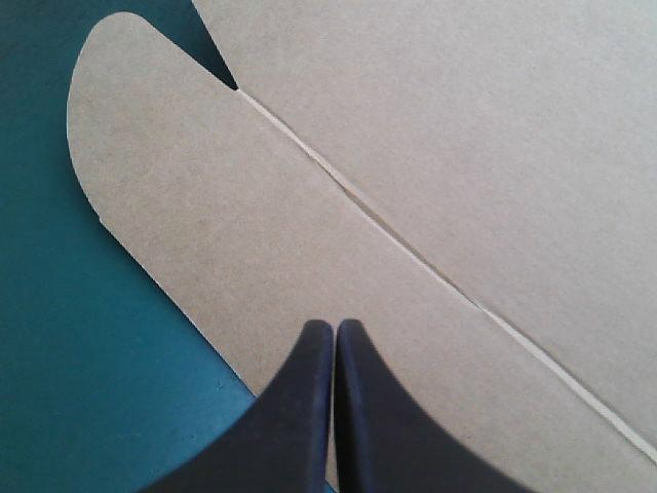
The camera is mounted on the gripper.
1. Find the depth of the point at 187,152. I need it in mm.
Looks like 276mm.
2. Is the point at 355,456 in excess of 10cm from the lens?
No
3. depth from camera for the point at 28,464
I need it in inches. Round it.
Depth: 9in.
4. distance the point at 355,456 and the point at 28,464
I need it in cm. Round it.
Approximately 21cm.
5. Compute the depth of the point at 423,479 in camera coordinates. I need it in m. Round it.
It's about 0.06m away.
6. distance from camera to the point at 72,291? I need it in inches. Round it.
Roughly 10in.
